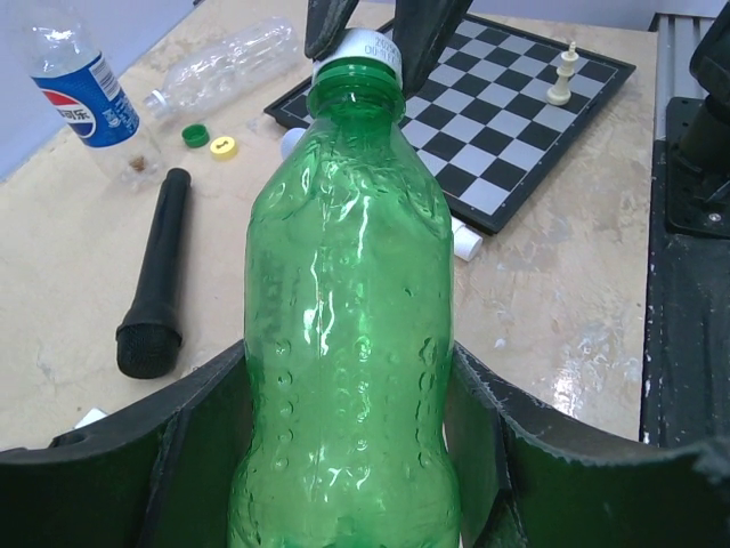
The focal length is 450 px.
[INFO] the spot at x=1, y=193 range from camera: 513mm
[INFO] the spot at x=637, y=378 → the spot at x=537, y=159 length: 229mm
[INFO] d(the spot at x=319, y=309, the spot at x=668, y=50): 677mm
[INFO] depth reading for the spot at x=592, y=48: 586mm
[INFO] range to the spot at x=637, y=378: 338mm
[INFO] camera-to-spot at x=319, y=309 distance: 105mm
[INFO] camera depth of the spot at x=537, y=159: 448mm
